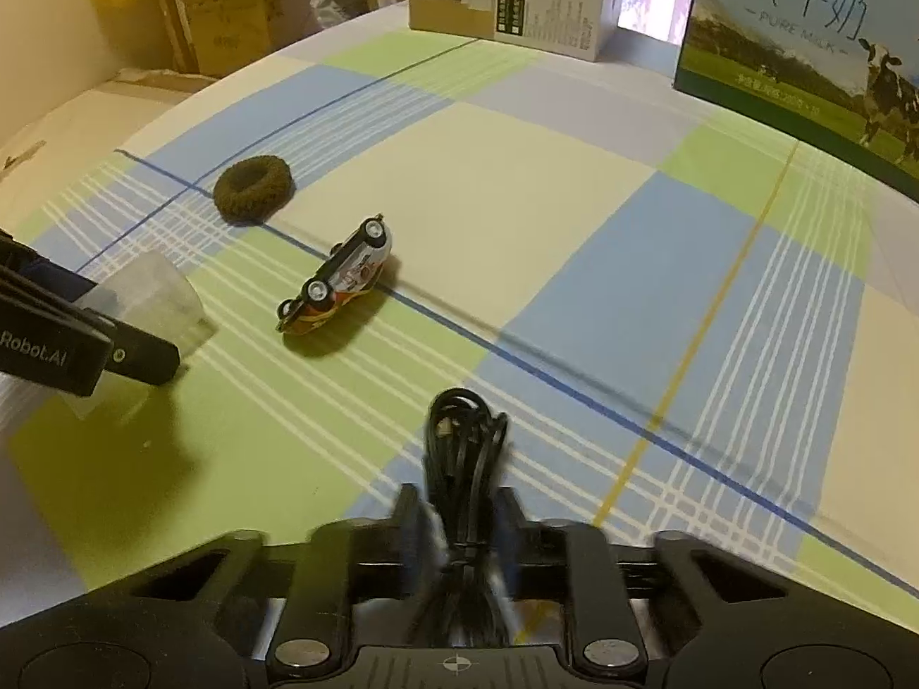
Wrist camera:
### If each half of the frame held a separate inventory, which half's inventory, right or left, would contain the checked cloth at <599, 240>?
Right.

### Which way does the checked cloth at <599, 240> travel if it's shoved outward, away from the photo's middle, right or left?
Right.

